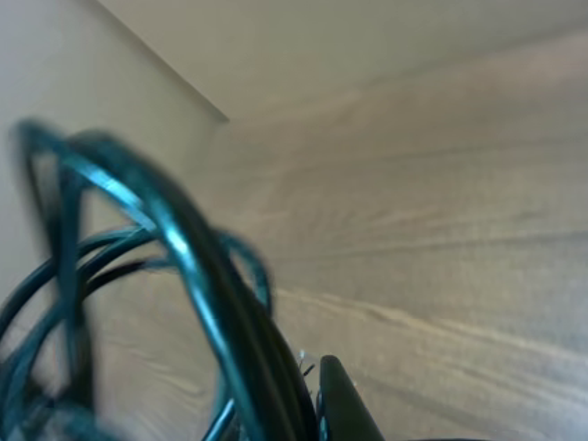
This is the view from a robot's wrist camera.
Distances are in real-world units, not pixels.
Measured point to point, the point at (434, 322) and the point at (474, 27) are 38.6 centimetres apart.
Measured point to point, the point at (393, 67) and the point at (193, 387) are 55.8 centimetres apart.
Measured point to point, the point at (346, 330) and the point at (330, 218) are 17.7 centimetres apart.
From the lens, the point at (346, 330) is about 49.6 centimetres away.
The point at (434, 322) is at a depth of 42.5 centimetres.
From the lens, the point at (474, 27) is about 56.3 centimetres away.
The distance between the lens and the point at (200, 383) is 62.9 centimetres.
